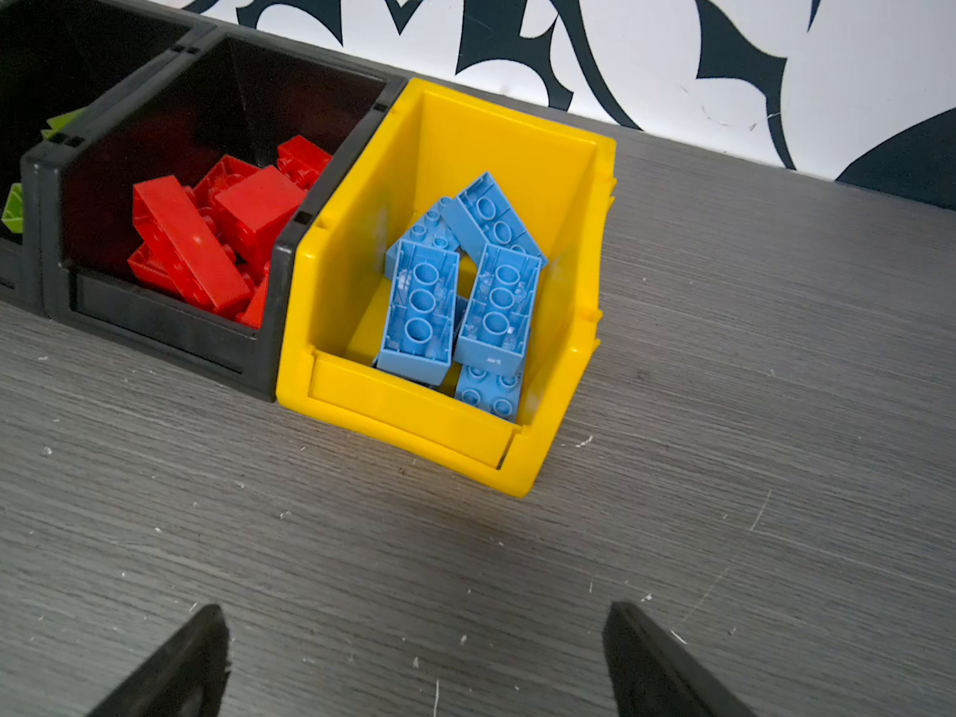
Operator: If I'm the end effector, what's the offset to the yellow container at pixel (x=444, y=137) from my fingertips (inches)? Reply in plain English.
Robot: Seen from the gripper's frame, the fingertips reach the yellow container by moving 0.7 inches to the right, 3.8 inches up and 8.7 inches forward.
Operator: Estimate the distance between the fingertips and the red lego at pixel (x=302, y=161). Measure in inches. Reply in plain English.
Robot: The separation between the fingertips and the red lego at pixel (x=302, y=161) measures 10.4 inches.
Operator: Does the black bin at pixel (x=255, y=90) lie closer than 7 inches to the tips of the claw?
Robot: No
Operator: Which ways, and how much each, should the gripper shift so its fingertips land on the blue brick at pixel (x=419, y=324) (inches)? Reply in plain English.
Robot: The arm brings its fingertips to the blue brick at pixel (x=419, y=324) by translating the gripper 0.0 inches to the right, 0.8 inches up and 5.0 inches forward.
